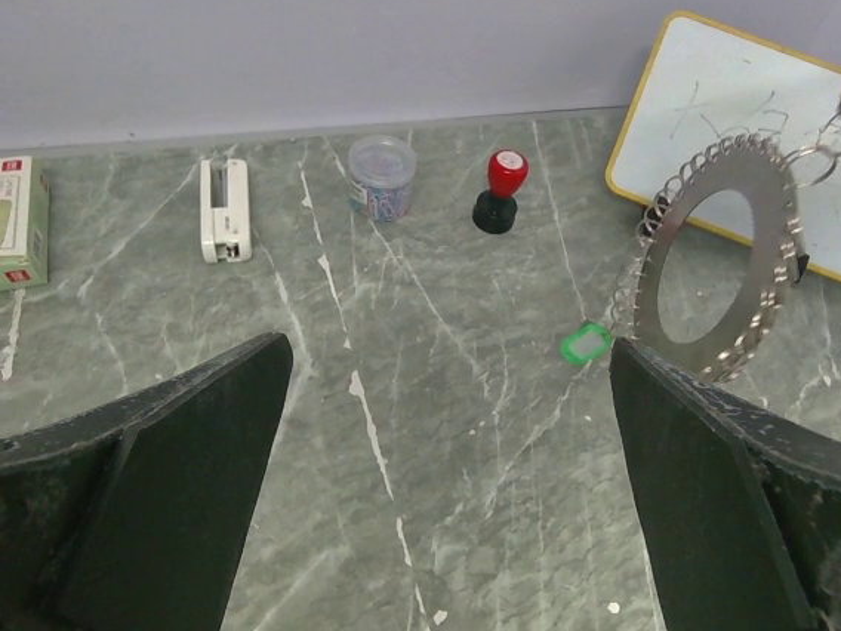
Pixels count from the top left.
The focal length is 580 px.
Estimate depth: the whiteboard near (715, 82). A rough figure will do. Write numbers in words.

Twenty-three inches.

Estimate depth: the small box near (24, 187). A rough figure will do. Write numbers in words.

Seventeen inches.

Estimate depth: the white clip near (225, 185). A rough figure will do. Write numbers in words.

Nineteen inches.

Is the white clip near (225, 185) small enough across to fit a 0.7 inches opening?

Nope.

